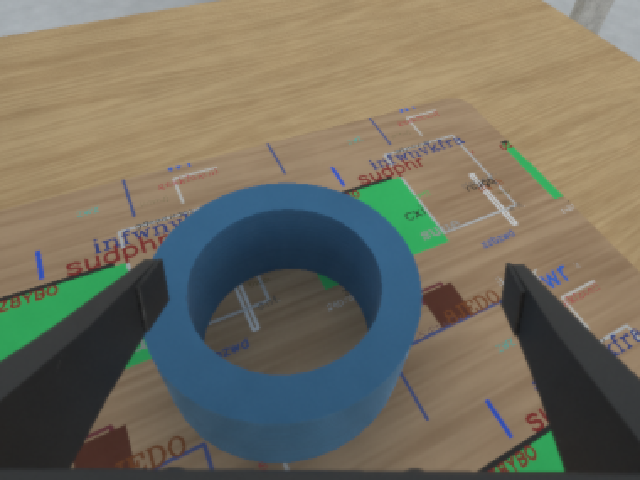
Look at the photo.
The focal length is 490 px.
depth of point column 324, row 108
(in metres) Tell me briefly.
In this image, the depth of point column 324, row 108 is roughly 0.342 metres.
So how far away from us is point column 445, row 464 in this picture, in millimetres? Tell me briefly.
The estimated depth of point column 445, row 464 from the camera is 203 millimetres.
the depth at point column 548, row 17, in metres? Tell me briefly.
The range from the camera to point column 548, row 17 is 0.448 metres.
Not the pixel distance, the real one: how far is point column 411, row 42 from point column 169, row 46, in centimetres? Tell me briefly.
The distance of point column 411, row 42 from point column 169, row 46 is about 19.6 centimetres.
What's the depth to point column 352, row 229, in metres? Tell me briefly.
Measured from the camera, point column 352, row 229 is 0.215 metres away.
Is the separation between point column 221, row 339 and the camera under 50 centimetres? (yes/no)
Yes
